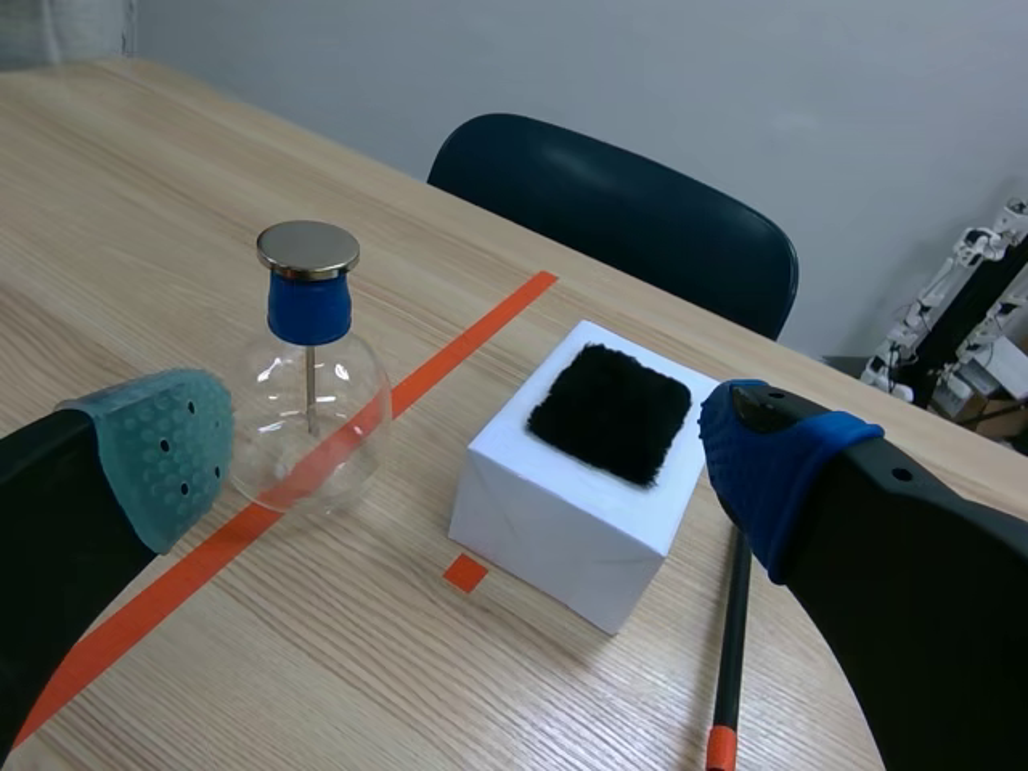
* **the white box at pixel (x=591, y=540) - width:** 110 mm.
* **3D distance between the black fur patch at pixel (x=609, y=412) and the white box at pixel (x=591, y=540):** 77 mm.
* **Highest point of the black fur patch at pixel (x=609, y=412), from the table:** 86 mm.
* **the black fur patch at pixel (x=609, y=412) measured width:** 74 mm.
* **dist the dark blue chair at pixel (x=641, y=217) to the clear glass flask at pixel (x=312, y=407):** 475 mm.
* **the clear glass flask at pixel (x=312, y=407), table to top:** 154 mm.
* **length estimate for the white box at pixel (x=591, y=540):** 161 mm.
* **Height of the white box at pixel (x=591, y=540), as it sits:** 80 mm.
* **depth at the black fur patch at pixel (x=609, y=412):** 357 mm.
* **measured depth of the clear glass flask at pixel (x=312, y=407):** 316 mm.
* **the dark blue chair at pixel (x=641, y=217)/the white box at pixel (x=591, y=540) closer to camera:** The white box.
